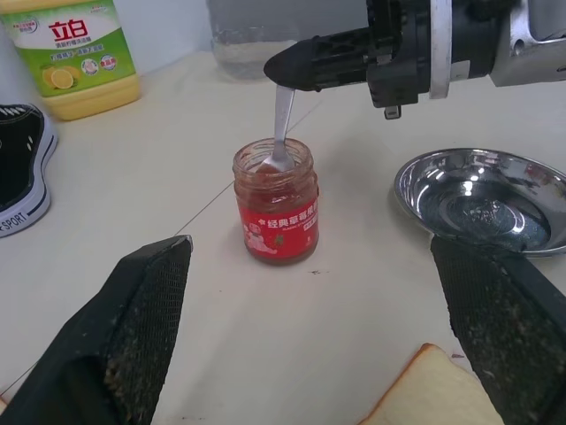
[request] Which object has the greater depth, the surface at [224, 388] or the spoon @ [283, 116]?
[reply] the spoon @ [283, 116]
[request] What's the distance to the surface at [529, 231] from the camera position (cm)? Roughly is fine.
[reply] approx. 26 centimeters
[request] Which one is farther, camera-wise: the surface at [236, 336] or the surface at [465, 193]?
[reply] the surface at [465, 193]
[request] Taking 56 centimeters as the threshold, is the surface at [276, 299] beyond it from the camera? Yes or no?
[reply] no
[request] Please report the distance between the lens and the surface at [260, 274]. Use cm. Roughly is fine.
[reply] approx. 26 centimeters
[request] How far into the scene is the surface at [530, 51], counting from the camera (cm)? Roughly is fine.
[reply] approx. 17 centimeters
